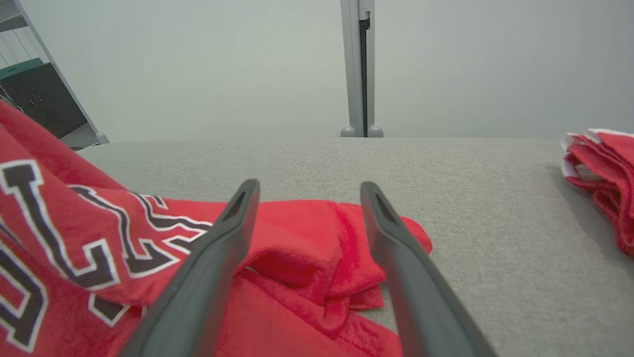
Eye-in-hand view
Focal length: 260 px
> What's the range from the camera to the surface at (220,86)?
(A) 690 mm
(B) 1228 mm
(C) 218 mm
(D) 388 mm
A
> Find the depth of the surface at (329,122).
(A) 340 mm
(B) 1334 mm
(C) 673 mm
C
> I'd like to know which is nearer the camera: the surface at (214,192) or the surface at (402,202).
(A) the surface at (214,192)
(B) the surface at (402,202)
B
